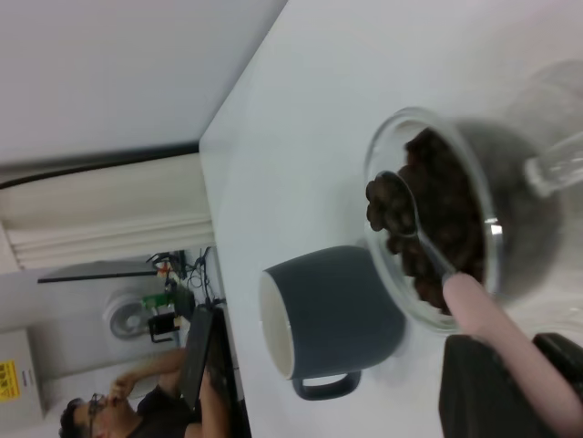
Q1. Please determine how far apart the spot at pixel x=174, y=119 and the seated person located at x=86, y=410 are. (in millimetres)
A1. Around 1729 millimetres.

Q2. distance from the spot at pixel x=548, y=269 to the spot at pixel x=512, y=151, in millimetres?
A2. Around 45 millimetres.

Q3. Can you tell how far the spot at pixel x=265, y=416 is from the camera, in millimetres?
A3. Around 870 millimetres.

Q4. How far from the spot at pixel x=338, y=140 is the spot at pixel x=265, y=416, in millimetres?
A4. Around 560 millimetres.

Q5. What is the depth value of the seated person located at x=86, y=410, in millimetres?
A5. Around 2204 millimetres.

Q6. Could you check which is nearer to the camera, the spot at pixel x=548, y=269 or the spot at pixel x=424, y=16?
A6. The spot at pixel x=548, y=269.

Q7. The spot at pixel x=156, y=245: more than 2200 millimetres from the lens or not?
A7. No.

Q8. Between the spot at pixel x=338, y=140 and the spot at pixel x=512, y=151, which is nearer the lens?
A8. The spot at pixel x=512, y=151.

